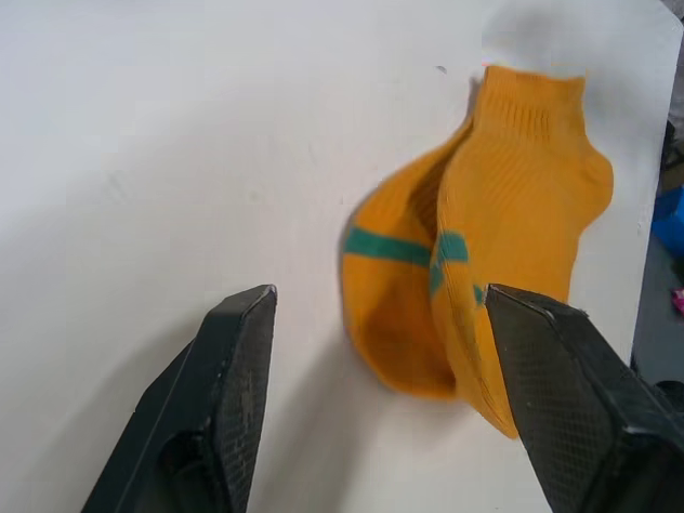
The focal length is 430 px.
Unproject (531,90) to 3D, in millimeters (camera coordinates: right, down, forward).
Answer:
(113, -99, 251)

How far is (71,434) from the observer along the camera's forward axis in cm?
9.5

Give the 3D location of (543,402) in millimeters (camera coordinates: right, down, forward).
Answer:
(35, 25, 73)

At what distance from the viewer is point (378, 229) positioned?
158mm

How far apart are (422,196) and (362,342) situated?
7.0 centimetres

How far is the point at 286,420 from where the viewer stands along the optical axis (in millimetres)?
116

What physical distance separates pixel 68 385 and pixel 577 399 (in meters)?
0.106

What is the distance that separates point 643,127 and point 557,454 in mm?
361

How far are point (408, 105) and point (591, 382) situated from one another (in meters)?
0.170

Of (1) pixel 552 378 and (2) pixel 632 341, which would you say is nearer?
(1) pixel 552 378

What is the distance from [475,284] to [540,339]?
6.0cm

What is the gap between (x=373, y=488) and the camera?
0.392ft

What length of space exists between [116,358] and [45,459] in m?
0.025

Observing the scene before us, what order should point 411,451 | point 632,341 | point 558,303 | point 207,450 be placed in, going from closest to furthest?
point 207,450
point 558,303
point 411,451
point 632,341

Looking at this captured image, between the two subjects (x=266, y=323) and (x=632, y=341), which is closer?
(x=266, y=323)

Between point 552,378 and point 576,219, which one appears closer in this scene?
point 552,378

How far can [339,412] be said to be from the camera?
12.4 centimetres

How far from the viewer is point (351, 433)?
4.84 inches

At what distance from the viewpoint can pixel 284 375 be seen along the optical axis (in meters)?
0.121

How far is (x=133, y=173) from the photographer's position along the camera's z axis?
128 mm

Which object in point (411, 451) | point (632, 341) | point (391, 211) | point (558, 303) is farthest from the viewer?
point (632, 341)

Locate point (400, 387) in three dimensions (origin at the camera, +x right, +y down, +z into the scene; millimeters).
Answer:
(19, 41, 134)

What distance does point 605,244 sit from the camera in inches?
9.13
